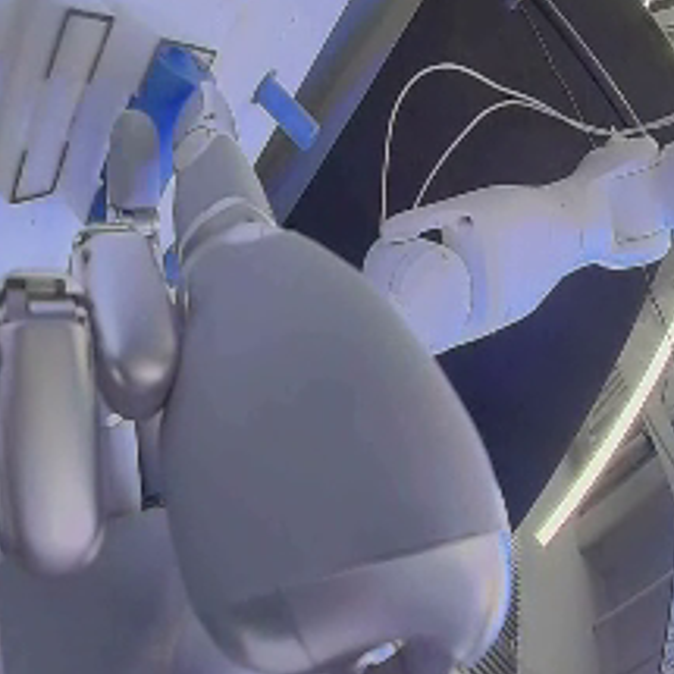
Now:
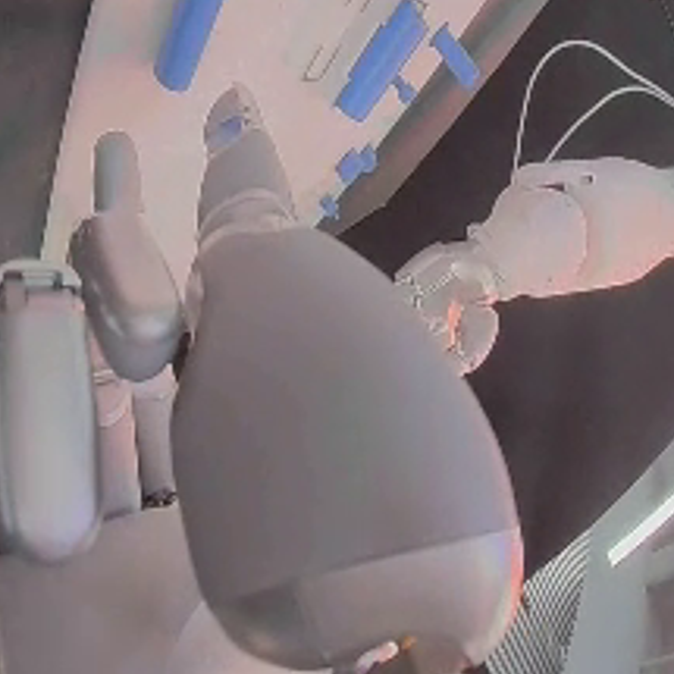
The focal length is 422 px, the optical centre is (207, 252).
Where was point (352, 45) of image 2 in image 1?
[93, 144]
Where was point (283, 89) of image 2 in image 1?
[9, 224]
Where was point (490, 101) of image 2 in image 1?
[350, 149]
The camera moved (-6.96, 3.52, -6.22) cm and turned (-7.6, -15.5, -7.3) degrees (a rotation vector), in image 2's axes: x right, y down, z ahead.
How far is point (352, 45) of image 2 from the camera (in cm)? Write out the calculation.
In image 1: (93, 144)
Lens distortion: too large to triangulate
Depth ≈ 19.7 cm
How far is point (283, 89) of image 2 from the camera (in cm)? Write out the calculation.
In image 1: (9, 224)
Lens distortion: too large to triangulate
Depth ≈ 21.7 cm
